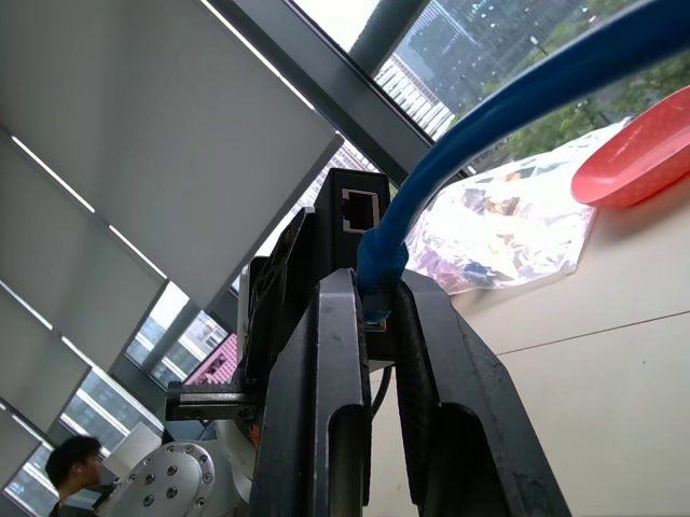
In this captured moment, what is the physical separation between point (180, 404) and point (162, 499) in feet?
0.271

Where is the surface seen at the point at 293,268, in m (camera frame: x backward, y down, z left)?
(-0.141, 0.004, 0.015)

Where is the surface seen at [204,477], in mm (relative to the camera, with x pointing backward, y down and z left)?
(-213, 111, 68)

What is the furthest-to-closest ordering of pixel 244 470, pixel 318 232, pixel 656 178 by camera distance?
pixel 656 178, pixel 244 470, pixel 318 232

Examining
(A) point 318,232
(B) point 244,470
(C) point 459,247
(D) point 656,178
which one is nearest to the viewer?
(A) point 318,232

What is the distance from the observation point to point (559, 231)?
0.469 m

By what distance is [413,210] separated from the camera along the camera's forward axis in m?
0.071

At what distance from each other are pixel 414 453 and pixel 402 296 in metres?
0.028

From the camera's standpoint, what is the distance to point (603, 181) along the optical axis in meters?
0.471

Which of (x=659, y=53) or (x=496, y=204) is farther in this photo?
(x=496, y=204)

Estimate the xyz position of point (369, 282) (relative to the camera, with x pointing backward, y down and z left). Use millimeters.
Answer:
(-87, 5, -6)

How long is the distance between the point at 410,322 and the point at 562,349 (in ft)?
1.072

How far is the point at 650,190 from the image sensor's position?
40.6cm

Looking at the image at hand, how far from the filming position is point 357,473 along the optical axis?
0.060m

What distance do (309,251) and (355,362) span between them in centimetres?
8.1

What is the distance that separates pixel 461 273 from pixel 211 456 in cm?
39.1

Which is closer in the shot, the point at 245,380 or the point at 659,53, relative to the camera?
the point at 659,53

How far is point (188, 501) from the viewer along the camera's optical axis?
20.3 centimetres

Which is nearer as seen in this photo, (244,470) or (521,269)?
(244,470)

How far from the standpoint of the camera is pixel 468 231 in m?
0.572

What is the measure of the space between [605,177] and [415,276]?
0.487 meters

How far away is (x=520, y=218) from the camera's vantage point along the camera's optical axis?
520 millimetres

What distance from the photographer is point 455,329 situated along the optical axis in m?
0.071
